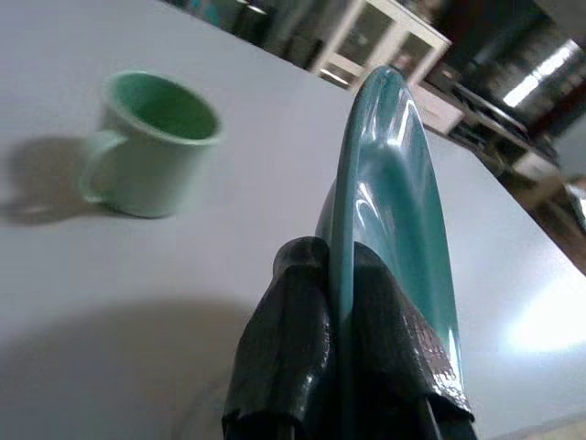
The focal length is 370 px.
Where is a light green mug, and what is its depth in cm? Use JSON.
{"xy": [155, 145], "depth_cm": 23.6}
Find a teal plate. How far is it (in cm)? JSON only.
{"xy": [389, 182], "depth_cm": 20.0}
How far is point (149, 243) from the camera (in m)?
0.26
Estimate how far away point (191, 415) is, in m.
0.20
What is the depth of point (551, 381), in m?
0.42
